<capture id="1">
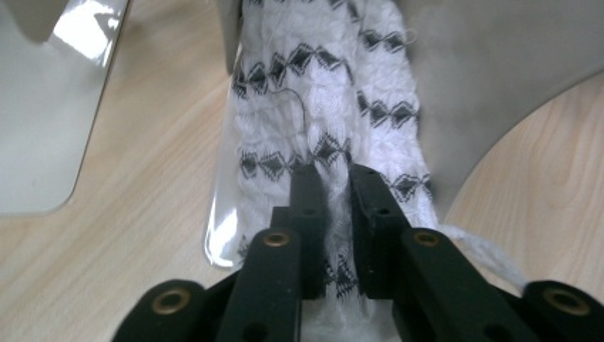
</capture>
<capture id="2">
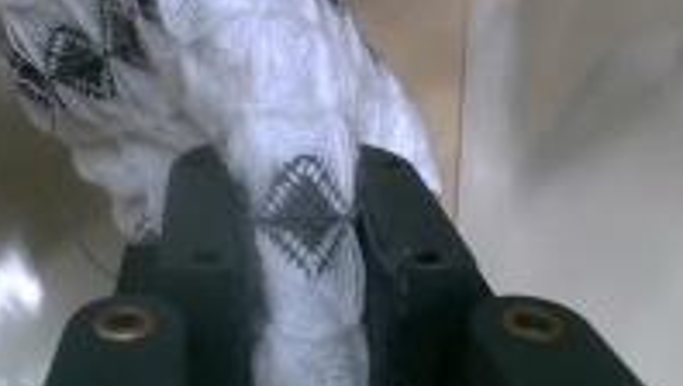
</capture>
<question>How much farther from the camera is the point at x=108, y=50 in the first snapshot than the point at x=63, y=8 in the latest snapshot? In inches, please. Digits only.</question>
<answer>2.1</answer>
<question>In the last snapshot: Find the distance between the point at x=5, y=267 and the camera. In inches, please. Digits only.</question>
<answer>6.5</answer>
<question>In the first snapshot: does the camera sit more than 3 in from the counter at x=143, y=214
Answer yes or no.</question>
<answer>yes</answer>
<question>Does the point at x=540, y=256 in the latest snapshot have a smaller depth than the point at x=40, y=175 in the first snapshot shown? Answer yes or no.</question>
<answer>no</answer>
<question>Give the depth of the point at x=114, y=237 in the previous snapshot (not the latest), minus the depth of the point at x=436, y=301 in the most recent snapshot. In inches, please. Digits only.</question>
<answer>1.3</answer>
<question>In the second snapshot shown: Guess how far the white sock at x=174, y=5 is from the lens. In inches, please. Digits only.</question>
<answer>3.5</answer>
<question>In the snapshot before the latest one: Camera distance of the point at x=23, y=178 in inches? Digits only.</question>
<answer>4.7</answer>
